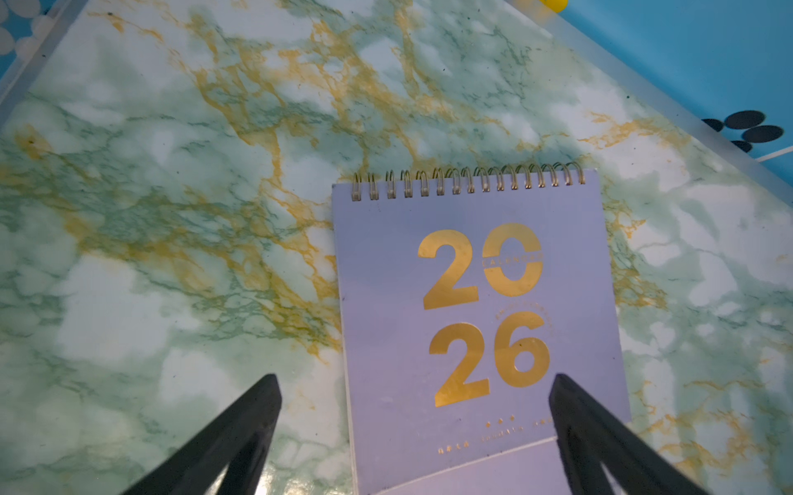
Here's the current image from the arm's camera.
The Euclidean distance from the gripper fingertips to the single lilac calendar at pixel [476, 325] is 6.6 cm.
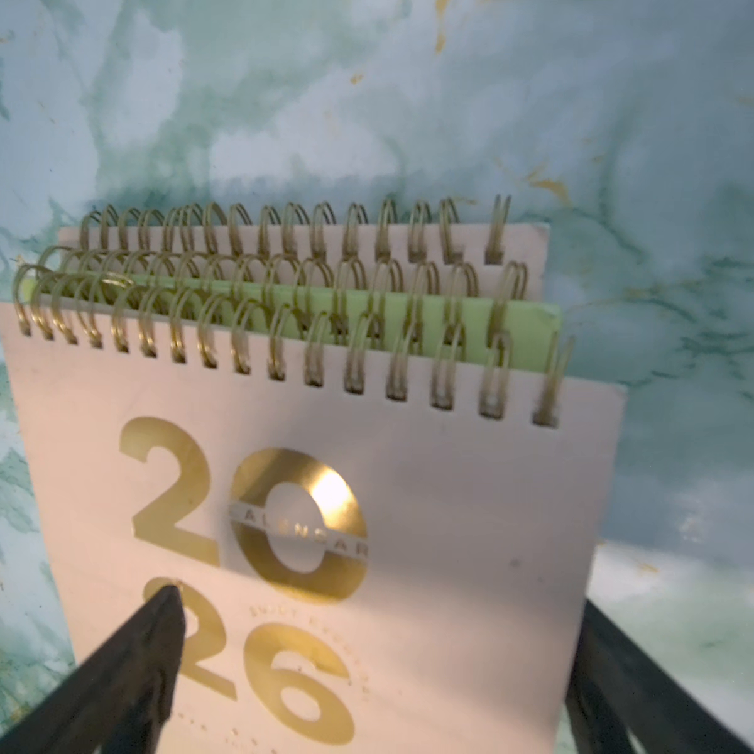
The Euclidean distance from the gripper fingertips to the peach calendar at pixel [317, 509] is 2.4 cm.
